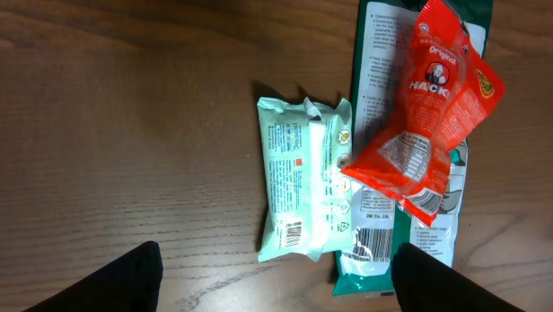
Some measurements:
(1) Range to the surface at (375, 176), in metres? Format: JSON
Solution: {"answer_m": 0.221}
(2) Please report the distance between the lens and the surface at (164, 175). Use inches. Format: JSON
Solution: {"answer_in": 8.7}
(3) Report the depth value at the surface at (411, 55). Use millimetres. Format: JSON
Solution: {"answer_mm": 225}
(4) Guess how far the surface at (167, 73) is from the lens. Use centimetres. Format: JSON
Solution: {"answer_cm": 21.4}
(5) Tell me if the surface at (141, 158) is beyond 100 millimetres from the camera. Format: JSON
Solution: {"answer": true}
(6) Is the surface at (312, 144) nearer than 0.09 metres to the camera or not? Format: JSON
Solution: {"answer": false}
